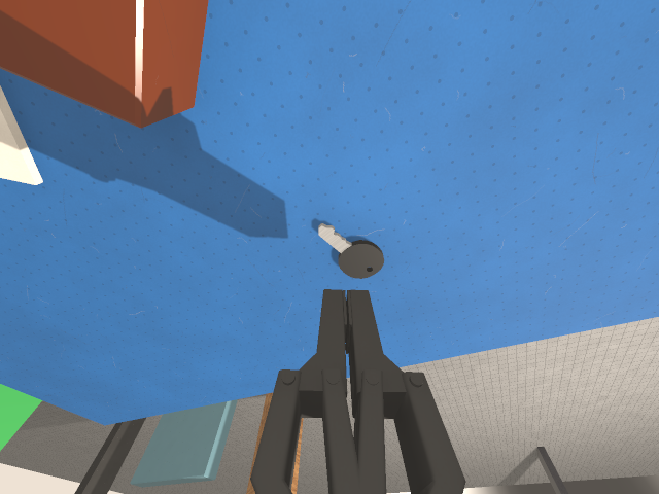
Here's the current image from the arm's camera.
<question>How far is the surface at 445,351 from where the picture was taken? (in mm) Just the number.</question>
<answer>216</answer>
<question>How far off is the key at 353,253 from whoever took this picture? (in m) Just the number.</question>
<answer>0.150</answer>
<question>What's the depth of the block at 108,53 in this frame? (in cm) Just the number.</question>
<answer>6.6</answer>
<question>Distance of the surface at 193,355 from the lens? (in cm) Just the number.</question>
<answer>22.7</answer>
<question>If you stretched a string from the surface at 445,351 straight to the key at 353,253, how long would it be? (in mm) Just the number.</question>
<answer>135</answer>
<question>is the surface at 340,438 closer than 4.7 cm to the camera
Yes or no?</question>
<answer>No</answer>
